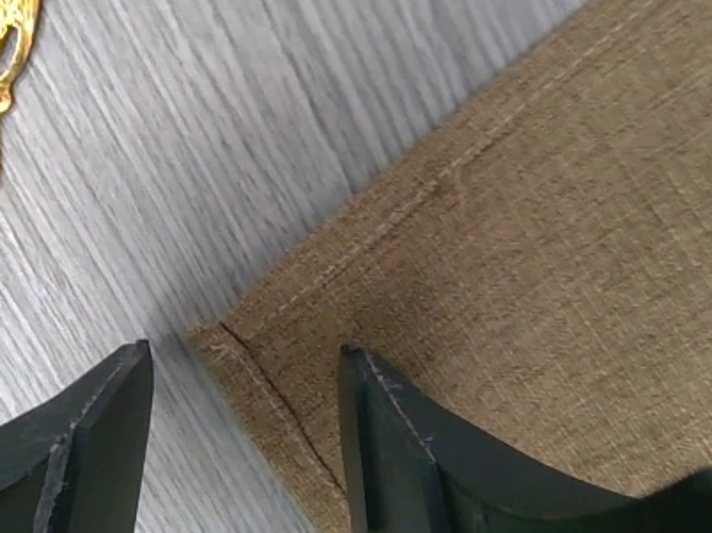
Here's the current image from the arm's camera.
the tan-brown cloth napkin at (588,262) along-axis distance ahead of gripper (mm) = 15
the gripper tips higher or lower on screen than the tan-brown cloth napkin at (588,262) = lower
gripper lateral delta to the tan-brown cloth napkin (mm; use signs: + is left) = -72
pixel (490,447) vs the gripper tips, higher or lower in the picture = lower
